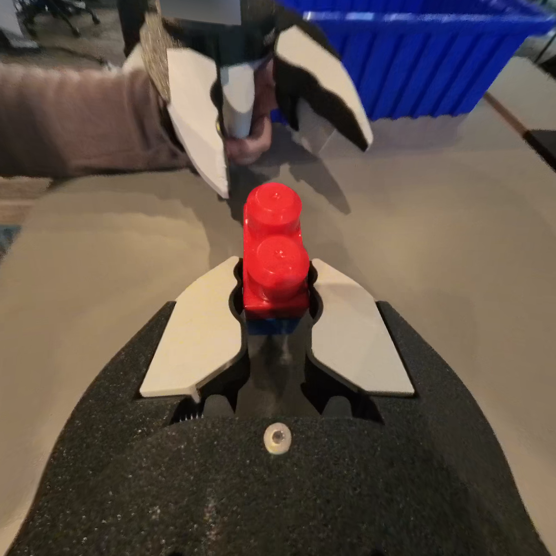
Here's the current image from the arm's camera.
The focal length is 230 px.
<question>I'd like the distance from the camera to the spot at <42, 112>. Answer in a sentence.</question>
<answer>The camera sees the spot at <42, 112> at a depth of 20.9 centimeters.</answer>
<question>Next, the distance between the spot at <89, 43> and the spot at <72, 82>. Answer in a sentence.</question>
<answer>The actual distance between the spot at <89, 43> and the spot at <72, 82> is close to 334.8 centimeters.</answer>
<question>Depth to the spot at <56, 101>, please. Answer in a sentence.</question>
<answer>Along the camera's viewing axis, the spot at <56, 101> is 20.7 centimeters out.</answer>
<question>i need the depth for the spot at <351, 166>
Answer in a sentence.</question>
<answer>The range from the camera to the spot at <351, 166> is 27.8 centimeters.</answer>
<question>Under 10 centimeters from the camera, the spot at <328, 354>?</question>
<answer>yep</answer>
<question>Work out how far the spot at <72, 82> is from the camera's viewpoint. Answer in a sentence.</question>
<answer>The distance between the lens and the spot at <72, 82> is 20.6 centimeters.</answer>
